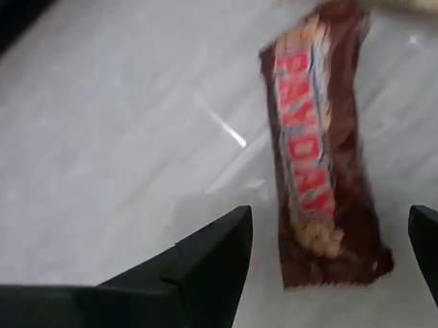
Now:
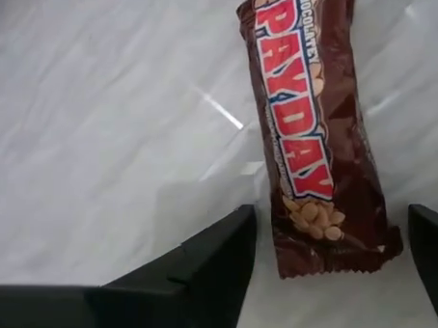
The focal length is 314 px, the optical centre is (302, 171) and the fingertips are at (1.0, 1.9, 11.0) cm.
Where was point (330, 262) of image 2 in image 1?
[329, 276]
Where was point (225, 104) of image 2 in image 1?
[241, 131]
